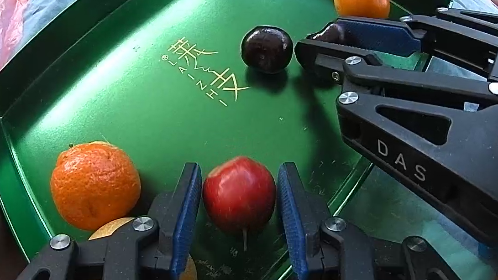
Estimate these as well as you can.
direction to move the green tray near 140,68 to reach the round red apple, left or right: right
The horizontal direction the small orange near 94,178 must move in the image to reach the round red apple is right.
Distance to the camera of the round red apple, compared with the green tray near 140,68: closer.
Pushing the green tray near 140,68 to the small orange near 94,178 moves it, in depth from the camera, closer
